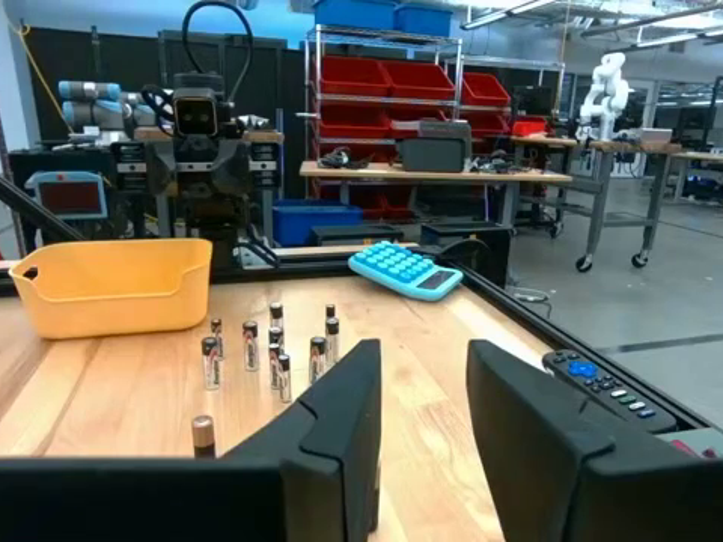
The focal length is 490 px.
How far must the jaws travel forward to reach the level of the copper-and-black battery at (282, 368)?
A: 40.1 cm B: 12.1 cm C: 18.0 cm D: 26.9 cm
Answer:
D
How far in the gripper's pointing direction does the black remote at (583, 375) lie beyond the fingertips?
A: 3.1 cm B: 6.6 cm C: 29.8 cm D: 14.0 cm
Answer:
C
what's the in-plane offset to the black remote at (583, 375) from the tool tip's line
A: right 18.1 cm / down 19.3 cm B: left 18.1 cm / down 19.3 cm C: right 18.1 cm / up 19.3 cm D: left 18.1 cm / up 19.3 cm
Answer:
A
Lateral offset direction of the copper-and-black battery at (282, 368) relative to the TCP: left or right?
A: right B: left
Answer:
B
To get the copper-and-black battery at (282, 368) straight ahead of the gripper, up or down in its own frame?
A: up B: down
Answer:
B
